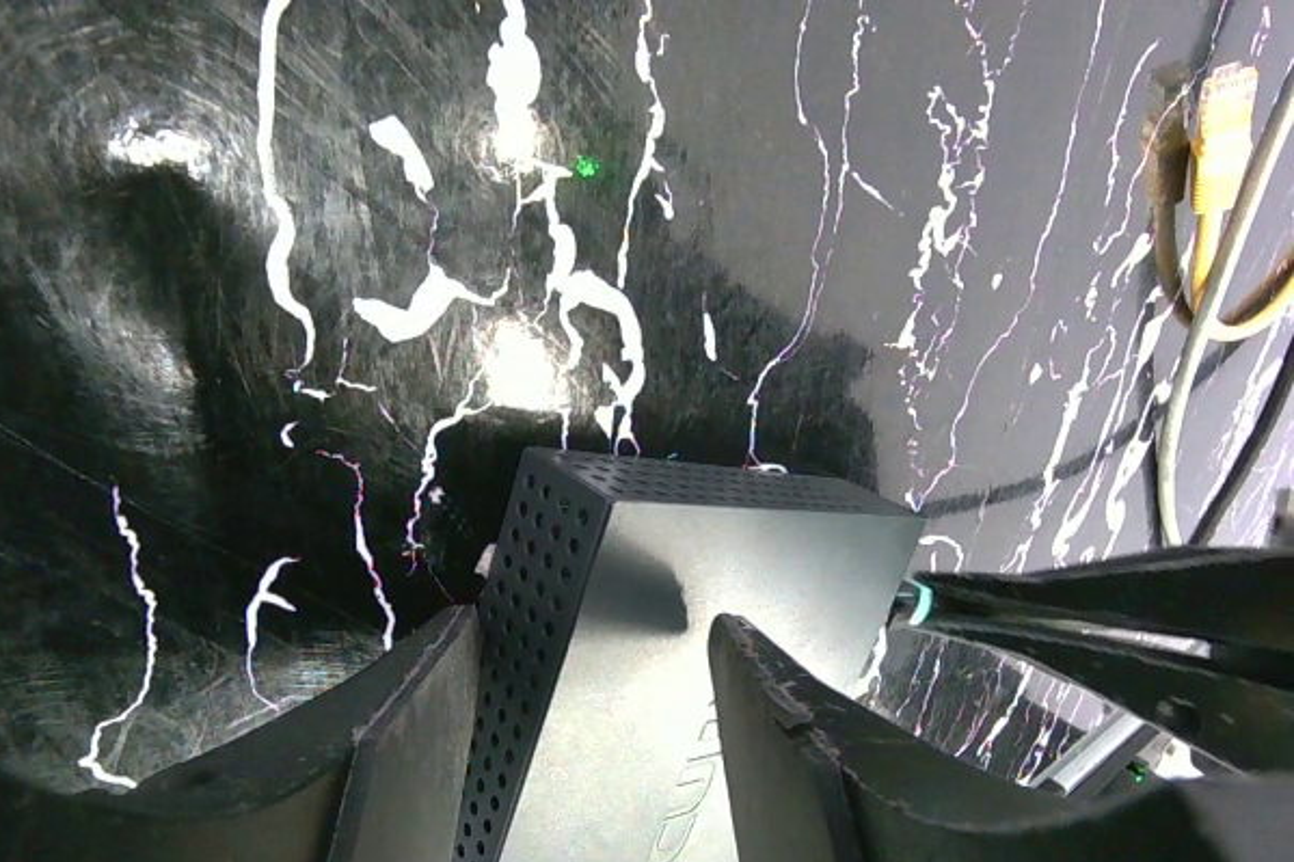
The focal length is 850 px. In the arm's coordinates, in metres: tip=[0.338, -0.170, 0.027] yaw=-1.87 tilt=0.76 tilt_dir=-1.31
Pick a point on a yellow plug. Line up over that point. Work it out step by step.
Yellow plug: at (1219, 145)
Where the gripper would land: (595, 635)
Error right in the image ~ 0.234 m
Error up in the image ~ 0.073 m
Image right, in the arm's axes = (cos(yaw), sin(yaw)) = (cos(-1.87), sin(-1.87)) = (-0.295, -0.956)
Image up, in the arm's axes = (-sin(yaw), cos(yaw)) = (0.956, -0.295)
Move = error right * image right + error up * image up = 0.234 * (-0.295, -0.956) + 0.073 * (0.956, -0.295) = (0.001, -0.245) m
New position = tip + move = (0.338, -0.170) + (0.001, -0.245) = (0.339, -0.415) m
Distance to move = sqrt(0.001**2 + (-0.245)**2) = 0.245 m
Already lined up (within 0.02 m)? 0.245 >= 0.02, so no
